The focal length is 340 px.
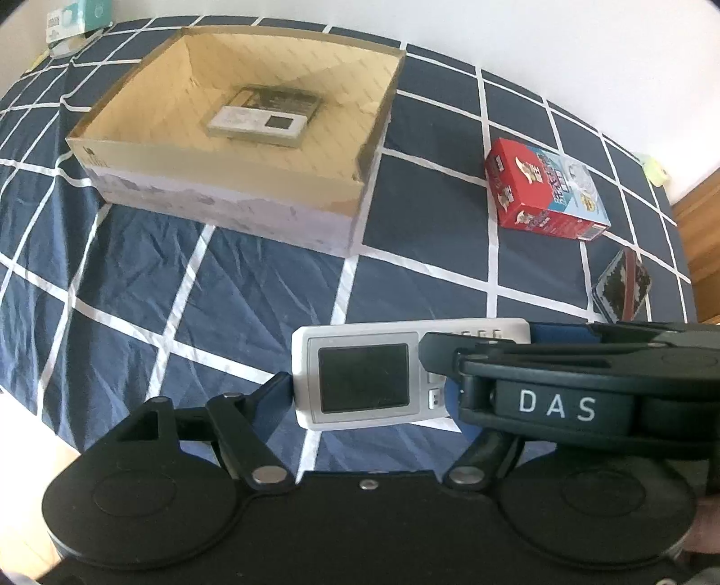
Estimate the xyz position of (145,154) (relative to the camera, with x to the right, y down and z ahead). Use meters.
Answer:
(-0.192, -0.122, 0.221)

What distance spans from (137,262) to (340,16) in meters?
0.591

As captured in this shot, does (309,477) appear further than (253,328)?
No

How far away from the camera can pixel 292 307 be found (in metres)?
0.306

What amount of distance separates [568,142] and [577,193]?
226 mm

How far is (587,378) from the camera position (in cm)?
6.1

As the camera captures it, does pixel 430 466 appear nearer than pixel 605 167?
Yes

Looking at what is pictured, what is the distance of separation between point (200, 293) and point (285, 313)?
0.087 meters

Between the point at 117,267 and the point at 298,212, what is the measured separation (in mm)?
215

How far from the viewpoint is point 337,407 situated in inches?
5.52

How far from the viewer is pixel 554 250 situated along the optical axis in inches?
15.37

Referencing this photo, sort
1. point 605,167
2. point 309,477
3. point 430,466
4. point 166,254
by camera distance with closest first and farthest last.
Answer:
1. point 309,477
2. point 430,466
3. point 166,254
4. point 605,167

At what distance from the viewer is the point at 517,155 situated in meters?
0.367

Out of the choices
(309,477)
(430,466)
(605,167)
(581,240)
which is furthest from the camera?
(605,167)

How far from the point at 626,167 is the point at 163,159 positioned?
32.31 inches

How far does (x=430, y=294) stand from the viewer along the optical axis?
335mm

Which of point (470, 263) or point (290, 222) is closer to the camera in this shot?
point (290, 222)

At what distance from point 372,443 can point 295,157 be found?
31.6 centimetres

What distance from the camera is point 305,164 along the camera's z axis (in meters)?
0.359

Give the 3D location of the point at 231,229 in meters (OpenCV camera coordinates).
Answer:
(-0.142, -0.070, 0.324)

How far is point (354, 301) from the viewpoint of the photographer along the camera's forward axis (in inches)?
12.54

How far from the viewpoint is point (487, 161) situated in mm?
412

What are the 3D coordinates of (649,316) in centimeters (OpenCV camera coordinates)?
(44.5, 3.0, 39.4)
